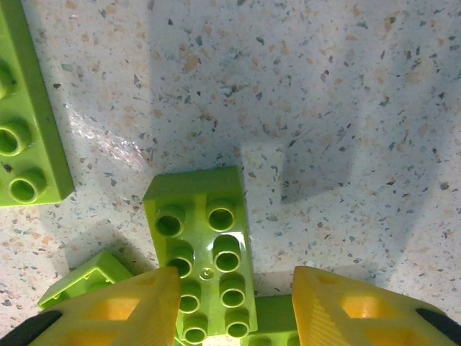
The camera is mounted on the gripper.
Q1. which direction does the lime green brick seen at (205, 252) need to be dragged to reach the long green brick seen at (21, 122), right or left?
A1. left

Q2. In the image, does the lime green brick seen at (205, 252) appear up or down from the long green brick seen at (21, 122)?
A2. down

